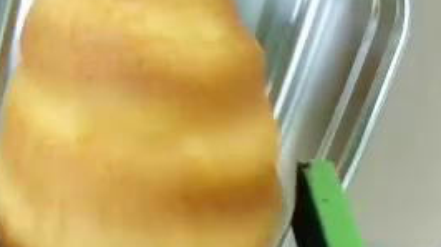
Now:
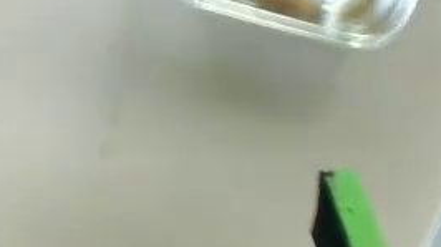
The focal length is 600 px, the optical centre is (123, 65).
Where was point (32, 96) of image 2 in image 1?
out of view
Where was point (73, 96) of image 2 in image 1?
out of view
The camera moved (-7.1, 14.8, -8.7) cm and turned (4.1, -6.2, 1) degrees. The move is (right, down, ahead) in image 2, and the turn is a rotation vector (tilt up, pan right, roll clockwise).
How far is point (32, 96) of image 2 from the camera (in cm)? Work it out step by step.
Same point in image 1: out of view, so can't triangulate
Depth ≈ 35.2 cm
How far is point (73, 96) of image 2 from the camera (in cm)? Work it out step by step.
Same point in image 1: out of view, so can't triangulate
Depth ≈ 34.9 cm
